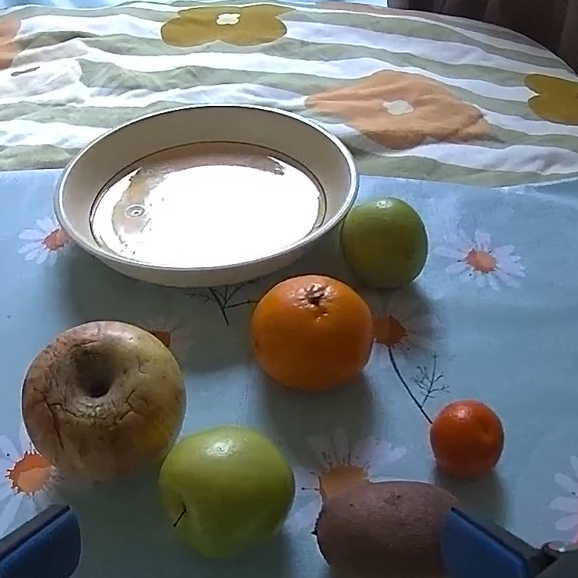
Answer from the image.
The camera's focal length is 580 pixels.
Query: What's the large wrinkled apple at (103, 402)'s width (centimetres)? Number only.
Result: 7
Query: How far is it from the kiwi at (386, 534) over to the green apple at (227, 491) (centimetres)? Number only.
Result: 7
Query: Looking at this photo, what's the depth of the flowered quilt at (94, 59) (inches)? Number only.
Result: 38
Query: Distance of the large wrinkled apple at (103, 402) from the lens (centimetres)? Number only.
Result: 23
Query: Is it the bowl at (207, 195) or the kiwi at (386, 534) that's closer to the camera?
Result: kiwi
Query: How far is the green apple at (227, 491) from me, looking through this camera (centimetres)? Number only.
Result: 22
